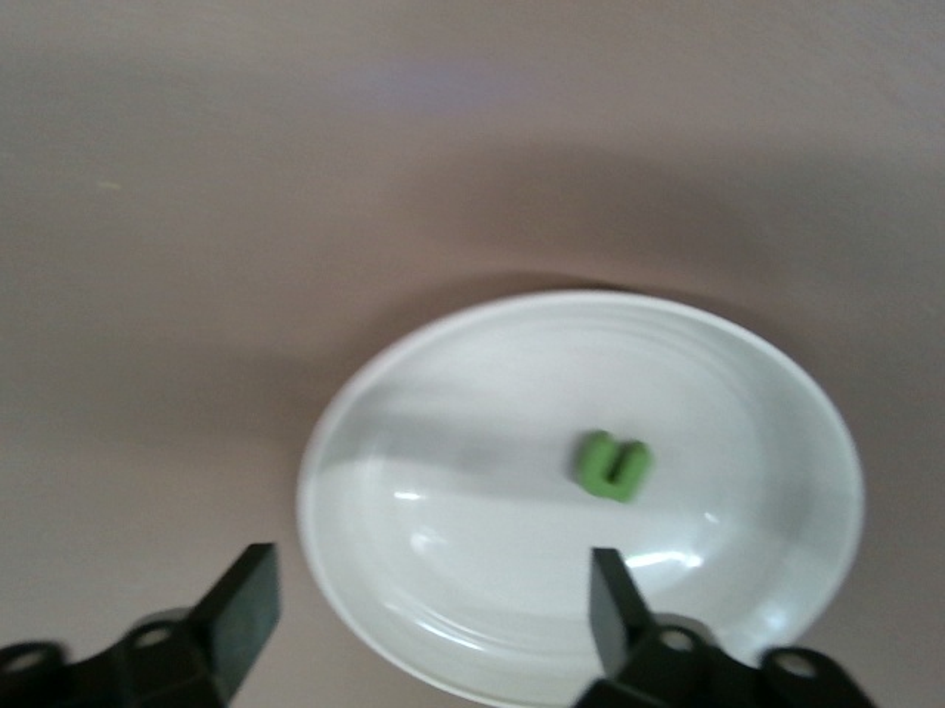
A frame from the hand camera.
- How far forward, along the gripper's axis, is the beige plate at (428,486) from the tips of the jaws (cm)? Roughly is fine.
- 6 cm or so.
